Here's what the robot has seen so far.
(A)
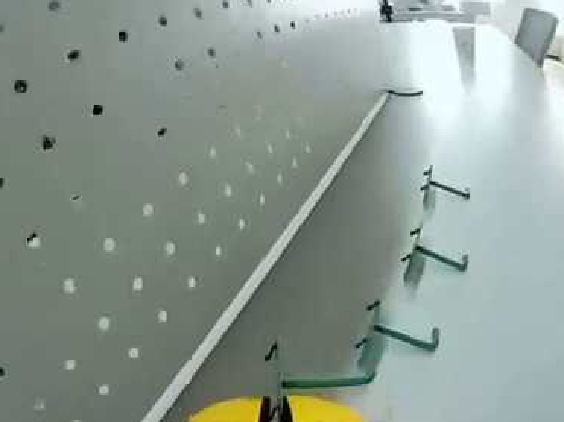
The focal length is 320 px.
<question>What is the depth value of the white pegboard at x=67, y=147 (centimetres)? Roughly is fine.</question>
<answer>The camera is separated from the white pegboard at x=67, y=147 by 10 centimetres.</answer>
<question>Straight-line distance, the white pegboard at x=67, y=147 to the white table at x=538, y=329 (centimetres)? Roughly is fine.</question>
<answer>The white pegboard at x=67, y=147 and the white table at x=538, y=329 sit about 26 centimetres from each other.</answer>
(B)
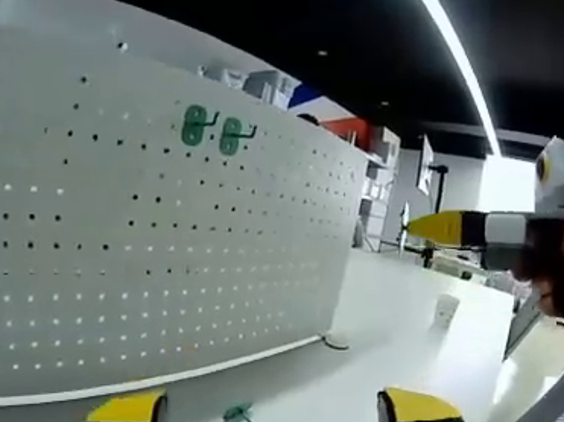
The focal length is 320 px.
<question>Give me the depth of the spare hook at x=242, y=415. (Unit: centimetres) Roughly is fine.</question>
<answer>The depth of the spare hook at x=242, y=415 is 31 centimetres.</answer>
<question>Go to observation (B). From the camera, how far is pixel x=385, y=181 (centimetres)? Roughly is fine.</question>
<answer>The estimated depth of pixel x=385, y=181 from the camera is 478 centimetres.</answer>
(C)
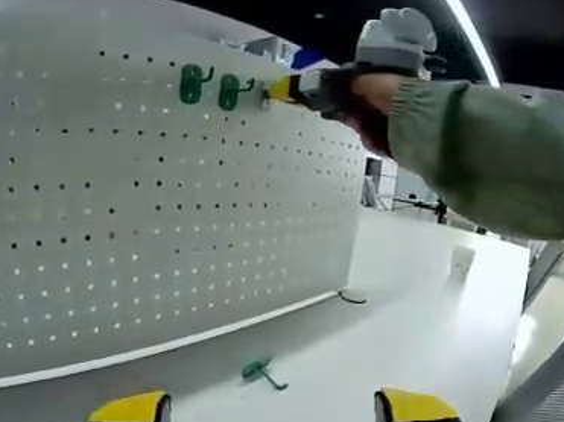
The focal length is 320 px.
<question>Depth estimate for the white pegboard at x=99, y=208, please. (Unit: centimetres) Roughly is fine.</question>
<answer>The camera sees the white pegboard at x=99, y=208 at a depth of 28 centimetres.</answer>
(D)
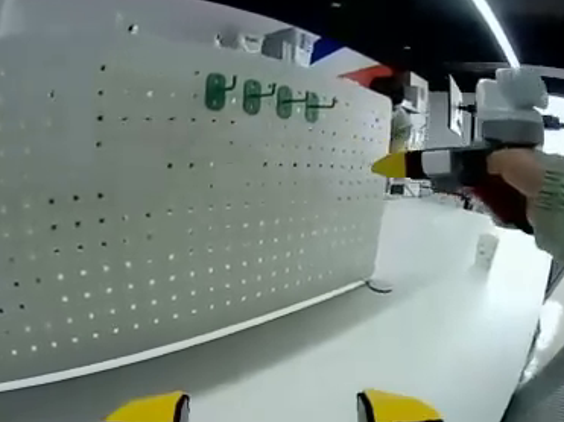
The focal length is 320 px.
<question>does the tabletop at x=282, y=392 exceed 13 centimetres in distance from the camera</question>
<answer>yes</answer>
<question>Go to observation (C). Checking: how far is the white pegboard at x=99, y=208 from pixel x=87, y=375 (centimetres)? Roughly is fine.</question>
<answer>The distance of the white pegboard at x=99, y=208 from pixel x=87, y=375 is about 19 centimetres.</answer>
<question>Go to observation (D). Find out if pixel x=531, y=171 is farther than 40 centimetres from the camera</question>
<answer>no</answer>
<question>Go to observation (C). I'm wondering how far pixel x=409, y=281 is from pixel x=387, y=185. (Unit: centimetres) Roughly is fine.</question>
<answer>Measured point to point, pixel x=387, y=185 and pixel x=409, y=281 are 428 centimetres apart.</answer>
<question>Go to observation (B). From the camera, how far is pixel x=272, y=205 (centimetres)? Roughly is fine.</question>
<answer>The distance from the camera to pixel x=272, y=205 is 43 centimetres.</answer>
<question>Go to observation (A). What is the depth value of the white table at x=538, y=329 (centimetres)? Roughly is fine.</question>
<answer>The camera is separated from the white table at x=538, y=329 by 14 centimetres.</answer>
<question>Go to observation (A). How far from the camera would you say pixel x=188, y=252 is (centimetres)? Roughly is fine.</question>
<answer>Pixel x=188, y=252 is at a depth of 17 centimetres.</answer>
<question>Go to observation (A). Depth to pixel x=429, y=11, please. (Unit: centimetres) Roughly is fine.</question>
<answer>Measured from the camera, pixel x=429, y=11 is 281 centimetres away.</answer>
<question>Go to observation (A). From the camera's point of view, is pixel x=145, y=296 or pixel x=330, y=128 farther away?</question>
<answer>Of pixel x=330, y=128 and pixel x=145, y=296, the one with the larger depth is pixel x=330, y=128.</answer>
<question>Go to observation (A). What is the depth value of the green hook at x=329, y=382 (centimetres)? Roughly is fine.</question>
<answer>The distance between the camera and the green hook at x=329, y=382 comes out to 16 centimetres.</answer>
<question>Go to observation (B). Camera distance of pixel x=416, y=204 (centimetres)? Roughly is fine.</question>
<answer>The estimated depth of pixel x=416, y=204 from the camera is 517 centimetres.</answer>
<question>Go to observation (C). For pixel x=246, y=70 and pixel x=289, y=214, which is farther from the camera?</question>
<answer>Of the pair pixel x=246, y=70 and pixel x=289, y=214, the one farther out is pixel x=289, y=214.</answer>
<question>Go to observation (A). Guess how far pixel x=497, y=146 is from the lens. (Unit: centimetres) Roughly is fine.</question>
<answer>The distance between the camera and pixel x=497, y=146 comes out to 31 centimetres.</answer>
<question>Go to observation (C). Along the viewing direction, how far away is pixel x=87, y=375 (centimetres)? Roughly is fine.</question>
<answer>The depth of pixel x=87, y=375 is 27 centimetres.</answer>
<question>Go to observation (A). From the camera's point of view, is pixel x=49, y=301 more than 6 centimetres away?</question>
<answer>yes</answer>
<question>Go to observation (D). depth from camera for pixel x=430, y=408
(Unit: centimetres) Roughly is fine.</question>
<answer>Along the camera's viewing axis, pixel x=430, y=408 is 8 centimetres out.</answer>
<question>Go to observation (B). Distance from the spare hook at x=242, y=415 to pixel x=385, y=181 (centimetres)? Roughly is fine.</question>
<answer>The estimated distance from the spare hook at x=242, y=415 to pixel x=385, y=181 is 481 centimetres.</answer>
